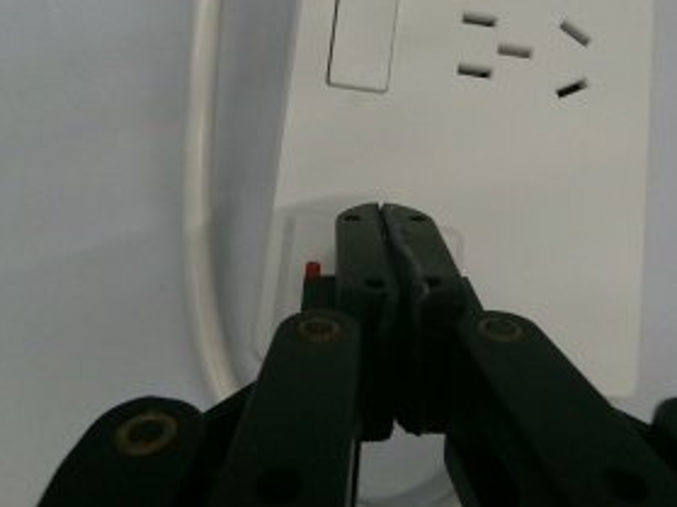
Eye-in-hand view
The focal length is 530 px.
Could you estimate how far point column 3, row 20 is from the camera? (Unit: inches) Depth: 5.4in.
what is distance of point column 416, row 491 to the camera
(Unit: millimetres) Approximately 132mm.
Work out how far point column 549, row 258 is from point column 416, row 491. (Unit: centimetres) Just about 6.6cm.
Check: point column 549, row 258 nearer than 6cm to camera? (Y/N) N
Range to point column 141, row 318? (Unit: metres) 0.132m from the camera.
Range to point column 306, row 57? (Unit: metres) 0.116m, roughly.
